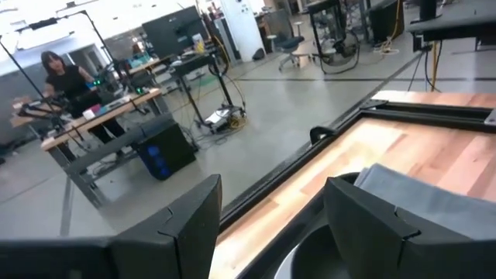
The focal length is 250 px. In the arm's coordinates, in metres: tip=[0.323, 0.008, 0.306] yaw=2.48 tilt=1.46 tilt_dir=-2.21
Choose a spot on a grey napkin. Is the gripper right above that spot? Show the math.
Grey napkin: pixel (433, 205)
Where the gripper would land: below the picture
Error right in the picture: about 0.224 m
Error up in the picture: about 0.224 m
Picture right, in the arm's axes = (cos(yaw), sin(yaw)) = (cos(2.48), sin(2.48)) = (-0.789, 0.614)
Picture up, in the arm's axes = (-sin(yaw), cos(yaw)) = (-0.614, -0.789)
Move = error right * picture right + error up * picture up = 0.224 * (-0.789, 0.614) + 0.224 * (-0.614, -0.789) = (-0.314, -0.039) m
New position = tip + move = (0.323, 0.008) + (-0.314, -0.039) = (0.009, -0.031) m
Distance to move = sqrt((-0.314)^2 + (-0.039)^2) = 0.316 m
Lined up (within 0.02 m)? 0.316 >= 0.02, so no
